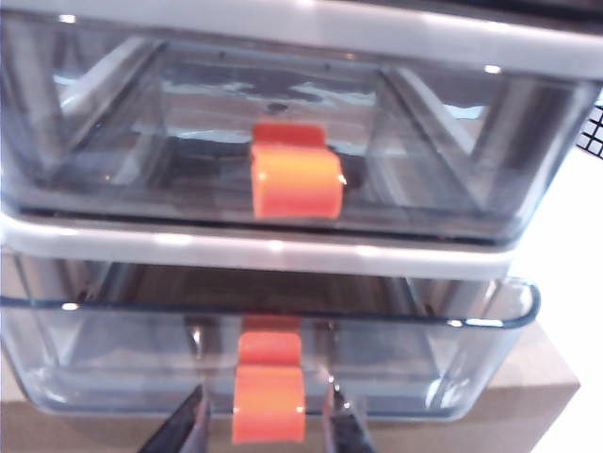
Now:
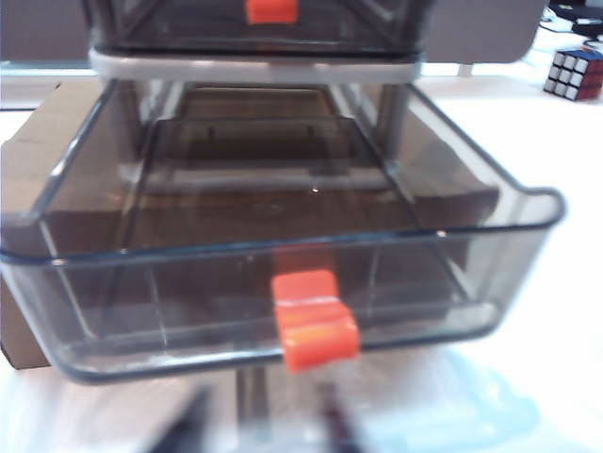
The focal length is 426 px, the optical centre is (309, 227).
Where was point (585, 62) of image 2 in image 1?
out of view
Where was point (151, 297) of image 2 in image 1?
moved
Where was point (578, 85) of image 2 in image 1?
out of view
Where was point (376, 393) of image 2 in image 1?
out of view
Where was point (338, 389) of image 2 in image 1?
out of view
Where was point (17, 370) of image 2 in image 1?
out of view
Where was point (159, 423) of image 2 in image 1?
out of view
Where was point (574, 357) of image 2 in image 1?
out of view
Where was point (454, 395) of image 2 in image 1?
out of view
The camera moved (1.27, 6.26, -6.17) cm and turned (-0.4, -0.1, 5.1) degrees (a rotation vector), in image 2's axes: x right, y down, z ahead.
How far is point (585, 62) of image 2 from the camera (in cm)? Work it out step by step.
Same point in image 1: out of view, so can't triangulate
Estimated depth: about 63.7 cm
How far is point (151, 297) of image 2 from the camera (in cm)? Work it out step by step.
Same point in image 1: it moved, so can't triangulate
Estimated depth: about 11.7 cm
